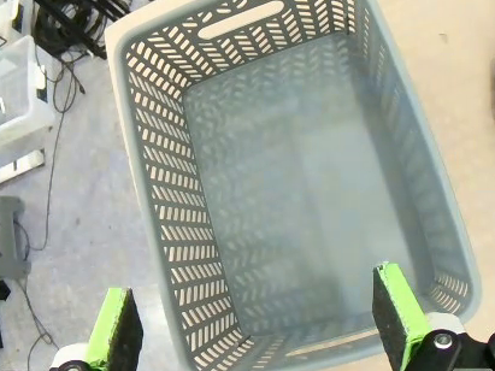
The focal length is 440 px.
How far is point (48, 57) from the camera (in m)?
1.699
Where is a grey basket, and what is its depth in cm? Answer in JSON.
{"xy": [289, 172], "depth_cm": 43.2}
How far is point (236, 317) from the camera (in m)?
0.415
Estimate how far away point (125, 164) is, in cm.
149.3
